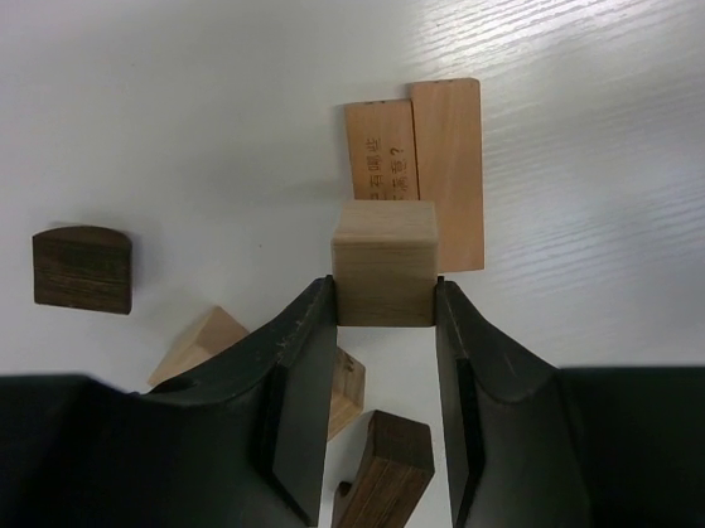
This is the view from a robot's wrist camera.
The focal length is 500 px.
farther from camera (the dark brown cube near <82, 262> vs the light tan wooden block near <385, 241>) = the dark brown cube
distance between the light tan wooden block near <385, 241> and the dark brown cube near <82, 262> = 13.2 centimetres
grip width for the dark brown cube near <82, 262> = 3.6 centimetres
the light tan wooden block near <385, 241> physical width = 2.9 centimetres
